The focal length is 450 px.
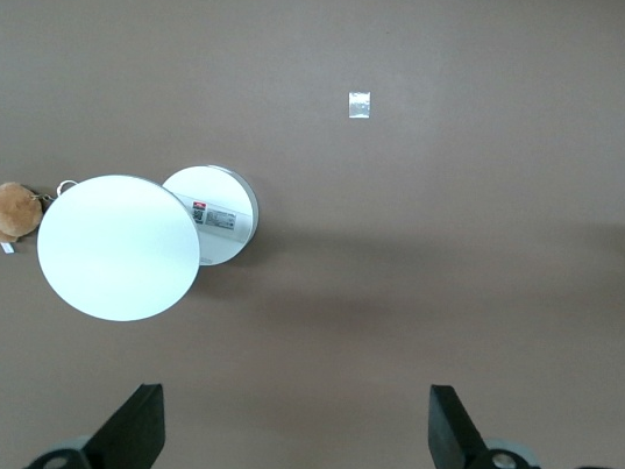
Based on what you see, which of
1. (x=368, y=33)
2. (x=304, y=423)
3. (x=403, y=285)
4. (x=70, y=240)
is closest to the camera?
(x=70, y=240)

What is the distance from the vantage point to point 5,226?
53.0cm

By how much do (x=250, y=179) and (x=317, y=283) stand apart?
0.153m

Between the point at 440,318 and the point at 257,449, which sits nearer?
the point at 440,318

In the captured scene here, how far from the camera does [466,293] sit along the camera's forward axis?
1.850 ft

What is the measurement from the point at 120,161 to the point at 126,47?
134mm

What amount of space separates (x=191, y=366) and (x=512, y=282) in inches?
16.82

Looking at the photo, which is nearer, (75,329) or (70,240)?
(70,240)

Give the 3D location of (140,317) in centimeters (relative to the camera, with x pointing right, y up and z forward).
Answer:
(-13.8, -6.6, 36.6)

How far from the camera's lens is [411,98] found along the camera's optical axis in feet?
1.718

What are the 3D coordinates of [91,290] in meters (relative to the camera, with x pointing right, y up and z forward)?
(-0.172, -0.044, 0.356)

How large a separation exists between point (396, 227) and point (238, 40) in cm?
29.0

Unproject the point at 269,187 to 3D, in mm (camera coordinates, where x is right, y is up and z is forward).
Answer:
(-52, 57, 552)

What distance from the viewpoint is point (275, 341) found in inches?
23.14

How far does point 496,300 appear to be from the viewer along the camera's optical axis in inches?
22.20

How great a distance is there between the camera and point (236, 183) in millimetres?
518

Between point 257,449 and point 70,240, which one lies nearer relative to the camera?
point 70,240

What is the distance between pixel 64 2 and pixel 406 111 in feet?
1.371

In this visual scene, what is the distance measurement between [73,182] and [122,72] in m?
0.147

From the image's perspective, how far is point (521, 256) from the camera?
55.2cm

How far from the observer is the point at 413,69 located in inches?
20.36

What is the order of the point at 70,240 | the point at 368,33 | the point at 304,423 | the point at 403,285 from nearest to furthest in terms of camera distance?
1. the point at 70,240
2. the point at 368,33
3. the point at 403,285
4. the point at 304,423

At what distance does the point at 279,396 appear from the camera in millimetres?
601
